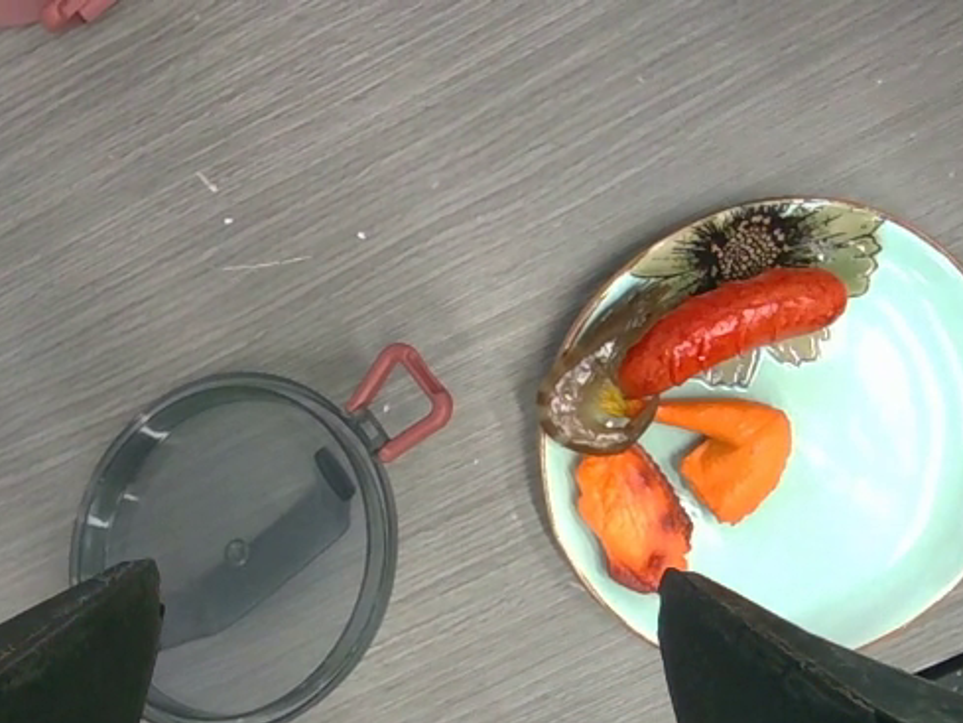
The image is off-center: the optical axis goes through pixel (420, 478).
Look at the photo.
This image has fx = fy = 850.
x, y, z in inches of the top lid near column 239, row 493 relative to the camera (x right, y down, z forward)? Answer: (-3.2, 0.3, 14.9)
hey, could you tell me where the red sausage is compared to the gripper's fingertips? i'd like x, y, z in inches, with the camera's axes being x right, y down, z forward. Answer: (5.2, -3.2, 6.9)
